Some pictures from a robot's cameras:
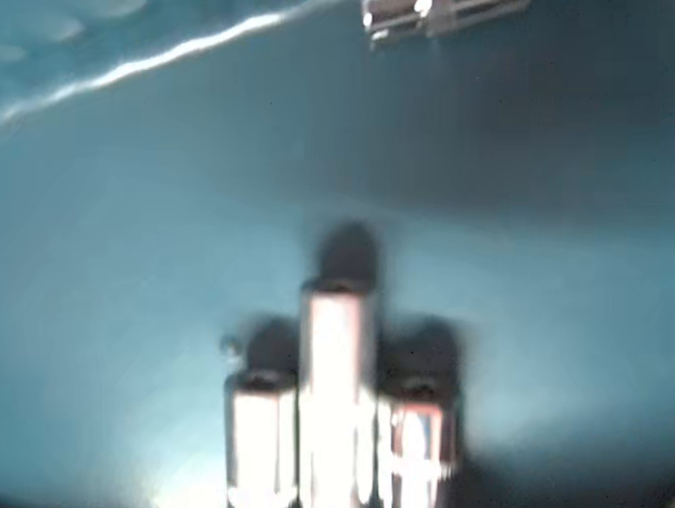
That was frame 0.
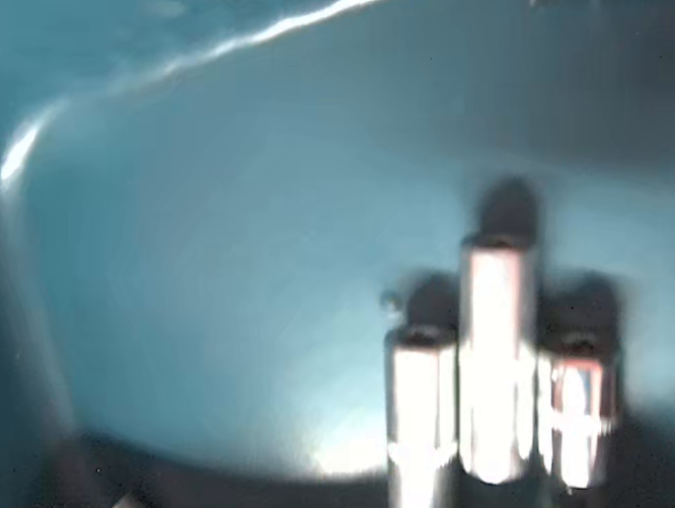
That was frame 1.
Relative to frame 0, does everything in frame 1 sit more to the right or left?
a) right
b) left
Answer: a
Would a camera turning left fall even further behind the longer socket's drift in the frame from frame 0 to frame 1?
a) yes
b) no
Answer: a
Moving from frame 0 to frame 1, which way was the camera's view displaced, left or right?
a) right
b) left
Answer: b
